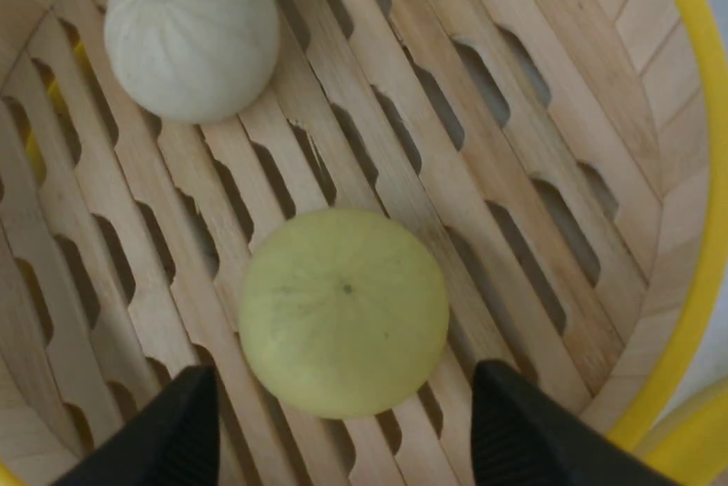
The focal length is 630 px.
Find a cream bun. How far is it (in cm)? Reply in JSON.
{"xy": [191, 47], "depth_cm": 17.8}
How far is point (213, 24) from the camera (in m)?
0.179
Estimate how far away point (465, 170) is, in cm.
19.2
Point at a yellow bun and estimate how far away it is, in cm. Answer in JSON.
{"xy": [343, 311], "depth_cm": 15.7}
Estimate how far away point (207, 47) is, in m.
0.179
